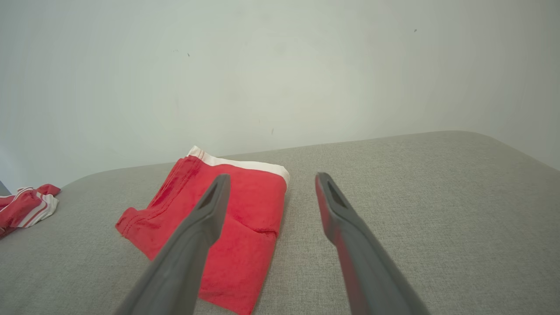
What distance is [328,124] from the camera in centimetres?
61.8

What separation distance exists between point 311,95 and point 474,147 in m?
0.38

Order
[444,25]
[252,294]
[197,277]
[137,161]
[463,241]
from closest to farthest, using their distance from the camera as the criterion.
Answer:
[197,277], [252,294], [463,241], [444,25], [137,161]

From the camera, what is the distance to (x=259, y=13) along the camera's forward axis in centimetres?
51.3

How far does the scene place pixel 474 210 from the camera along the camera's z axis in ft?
0.79

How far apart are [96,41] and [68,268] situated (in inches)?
25.22

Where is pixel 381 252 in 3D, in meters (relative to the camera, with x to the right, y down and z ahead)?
(0.032, 0.025, 0.068)

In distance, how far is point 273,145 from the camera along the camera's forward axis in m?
0.67

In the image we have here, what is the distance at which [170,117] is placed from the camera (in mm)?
655

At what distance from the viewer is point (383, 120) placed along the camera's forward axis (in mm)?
597

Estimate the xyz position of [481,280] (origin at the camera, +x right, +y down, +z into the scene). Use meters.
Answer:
(0.173, 0.093, 0.178)

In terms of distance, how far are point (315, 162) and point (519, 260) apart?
0.926 ft

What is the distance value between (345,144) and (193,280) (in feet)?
1.45

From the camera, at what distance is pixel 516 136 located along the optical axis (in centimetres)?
57.0

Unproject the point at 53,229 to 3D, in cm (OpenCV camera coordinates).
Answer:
(-38.8, 9.3, 34.1)

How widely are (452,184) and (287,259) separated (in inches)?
9.62

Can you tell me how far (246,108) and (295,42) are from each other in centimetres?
21.2

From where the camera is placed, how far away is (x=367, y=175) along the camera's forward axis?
0.33 metres

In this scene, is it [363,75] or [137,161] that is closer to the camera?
[363,75]

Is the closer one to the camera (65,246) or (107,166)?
(65,246)

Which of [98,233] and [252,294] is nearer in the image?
[252,294]

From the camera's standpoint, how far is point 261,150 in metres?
0.68

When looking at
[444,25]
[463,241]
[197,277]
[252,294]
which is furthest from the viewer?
[444,25]
